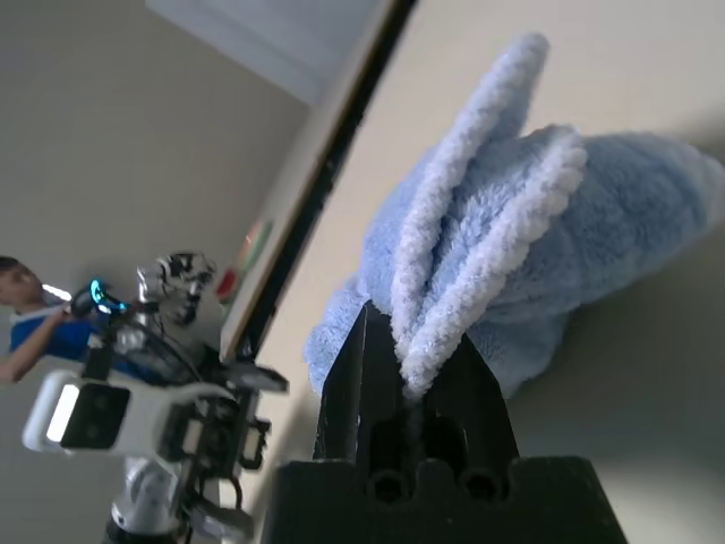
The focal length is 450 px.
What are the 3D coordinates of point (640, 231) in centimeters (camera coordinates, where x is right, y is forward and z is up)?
(7.0, 11.0, 1.0)

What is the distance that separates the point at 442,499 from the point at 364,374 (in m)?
0.03

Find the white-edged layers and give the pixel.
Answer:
(476, 283)

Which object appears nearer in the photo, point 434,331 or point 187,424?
point 434,331

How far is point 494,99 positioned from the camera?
8.7 centimetres

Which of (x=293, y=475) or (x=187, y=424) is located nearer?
(x=293, y=475)

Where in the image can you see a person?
(28, 311)

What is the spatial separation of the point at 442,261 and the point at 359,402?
3.1cm

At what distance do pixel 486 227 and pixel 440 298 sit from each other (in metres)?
0.02

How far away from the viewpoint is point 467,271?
7.9cm

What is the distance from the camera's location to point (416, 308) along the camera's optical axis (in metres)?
0.09

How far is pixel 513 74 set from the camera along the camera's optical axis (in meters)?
0.09

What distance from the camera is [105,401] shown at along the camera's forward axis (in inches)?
11.63

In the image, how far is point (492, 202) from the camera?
0.269 feet

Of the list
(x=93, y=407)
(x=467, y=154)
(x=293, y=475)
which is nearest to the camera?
(x=293, y=475)

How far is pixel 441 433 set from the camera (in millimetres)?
76

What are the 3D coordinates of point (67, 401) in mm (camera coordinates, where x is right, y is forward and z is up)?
(-186, 282, -82)

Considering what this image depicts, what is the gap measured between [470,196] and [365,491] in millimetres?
55

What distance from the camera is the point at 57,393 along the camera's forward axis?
285 mm
